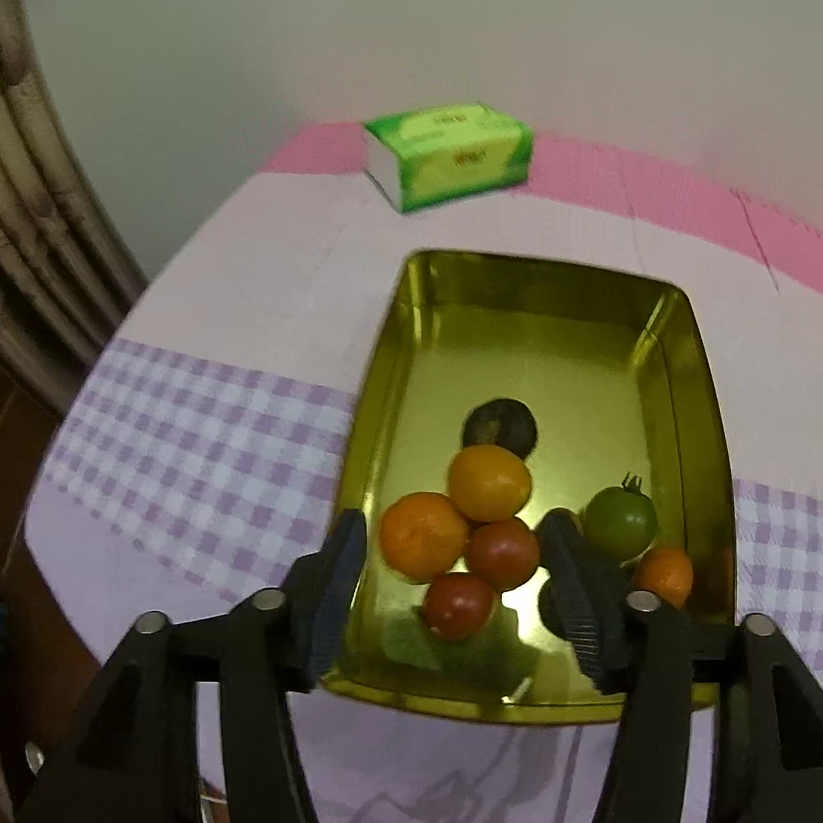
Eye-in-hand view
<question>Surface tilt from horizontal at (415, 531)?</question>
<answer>Around 11°</answer>
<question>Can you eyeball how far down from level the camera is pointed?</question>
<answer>Around 60°</answer>
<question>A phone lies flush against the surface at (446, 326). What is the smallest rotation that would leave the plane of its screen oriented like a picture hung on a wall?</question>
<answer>Around 89°</answer>
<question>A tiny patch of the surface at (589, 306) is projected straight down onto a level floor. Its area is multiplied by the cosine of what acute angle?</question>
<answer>Around 87°</answer>
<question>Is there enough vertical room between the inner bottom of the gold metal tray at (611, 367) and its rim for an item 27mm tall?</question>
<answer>Yep</answer>
